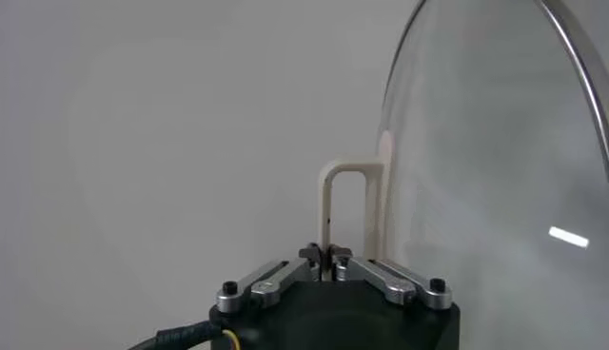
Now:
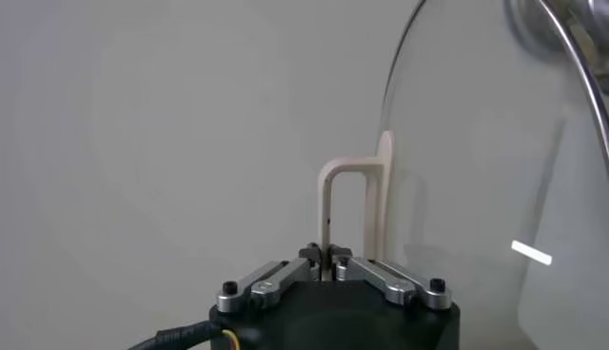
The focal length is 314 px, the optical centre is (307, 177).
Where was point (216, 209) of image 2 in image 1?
[80, 135]
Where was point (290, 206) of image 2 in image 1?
[155, 131]
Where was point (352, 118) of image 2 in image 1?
[208, 35]
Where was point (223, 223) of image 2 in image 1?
[88, 150]
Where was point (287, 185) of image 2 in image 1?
[150, 108]
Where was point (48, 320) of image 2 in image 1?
out of view
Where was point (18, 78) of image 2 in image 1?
out of view
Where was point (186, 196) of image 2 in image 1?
[47, 120]
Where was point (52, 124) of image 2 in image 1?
out of view
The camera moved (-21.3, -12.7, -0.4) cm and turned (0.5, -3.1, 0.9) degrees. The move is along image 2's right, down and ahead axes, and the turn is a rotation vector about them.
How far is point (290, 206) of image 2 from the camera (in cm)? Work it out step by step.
In image 1: (155, 131)
Lens distortion: small
Without the rotation = (155, 131) rotated by (-0.5, 3.1, -0.9) degrees = (175, 137)
Disparity in x = 175 - 290 = -115 px
Pixels from centre = 175 - 307 = -132 px
Depth = (focal length * move right - pixels from centre * move ahead) / disparity = (314 * (-21.3) - (-132) * (-0.4)) / (-115) = (-6688.2 - 52.8) / (-115) = -6741 / (-115) = 58.6 cm
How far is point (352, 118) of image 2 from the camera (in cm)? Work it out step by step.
In image 1: (208, 35)
Lens distortion: small
Without the rotation = (208, 35) rotated by (-0.5, 3.1, -0.9) degrees = (225, 42)
Disparity in x = 225 - 352 = -127 px
Pixels from centre = 225 - 307 = -82 px
Depth = (focal length * move right - pixels from centre * move ahead) / disparity = (314 * (-21.3) - (-82) * (-0.4)) / (-127) = (-6688.2 - 32.8) / (-127) = -6721 / (-127) = 52.9 cm
